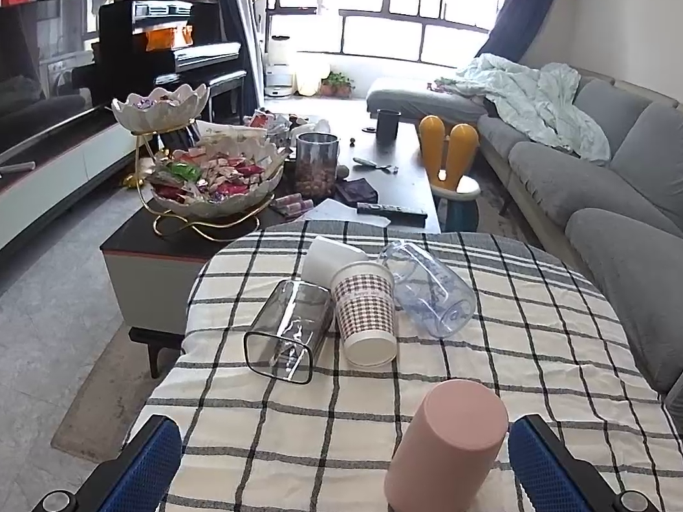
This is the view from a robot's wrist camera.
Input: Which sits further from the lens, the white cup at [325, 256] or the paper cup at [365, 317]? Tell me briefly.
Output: Farther: the white cup
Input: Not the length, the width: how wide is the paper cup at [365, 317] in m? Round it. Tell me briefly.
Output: About 0.05m.
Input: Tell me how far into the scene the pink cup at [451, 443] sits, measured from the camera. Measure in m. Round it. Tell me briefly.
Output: 0.22m or so.
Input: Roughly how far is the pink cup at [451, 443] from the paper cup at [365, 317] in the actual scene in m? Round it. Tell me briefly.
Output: Looks like 0.18m.
